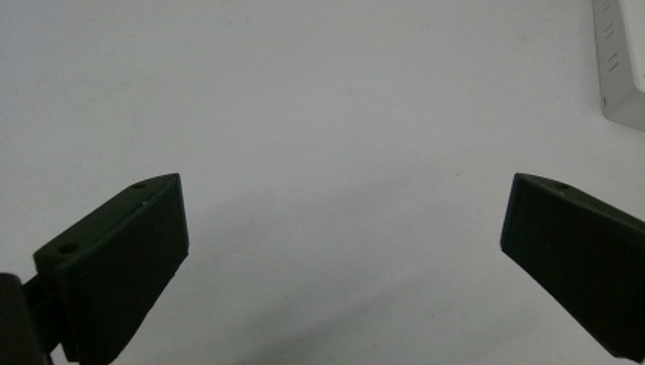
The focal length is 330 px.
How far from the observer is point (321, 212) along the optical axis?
5.39 inches

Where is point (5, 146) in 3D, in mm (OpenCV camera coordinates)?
(-135, -15, 139)

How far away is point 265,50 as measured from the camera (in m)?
0.189

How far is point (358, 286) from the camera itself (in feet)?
0.401

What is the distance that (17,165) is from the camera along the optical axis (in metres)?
0.135

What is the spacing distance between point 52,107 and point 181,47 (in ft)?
0.228

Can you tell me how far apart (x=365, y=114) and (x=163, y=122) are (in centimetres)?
9.8

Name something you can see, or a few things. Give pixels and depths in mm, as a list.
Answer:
- strip (619,69): 185 mm

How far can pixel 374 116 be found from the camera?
0.555 feet

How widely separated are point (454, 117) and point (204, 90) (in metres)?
0.130

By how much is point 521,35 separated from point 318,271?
0.217 meters

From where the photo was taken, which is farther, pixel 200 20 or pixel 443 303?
pixel 200 20

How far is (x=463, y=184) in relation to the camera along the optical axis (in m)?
0.151

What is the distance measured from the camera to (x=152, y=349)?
10.6 centimetres

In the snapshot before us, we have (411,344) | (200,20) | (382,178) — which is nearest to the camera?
(411,344)

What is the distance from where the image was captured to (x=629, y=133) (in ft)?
0.589

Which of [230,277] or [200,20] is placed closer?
[230,277]

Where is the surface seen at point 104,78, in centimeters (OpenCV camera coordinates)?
(-11.1, -5.3, 16.6)
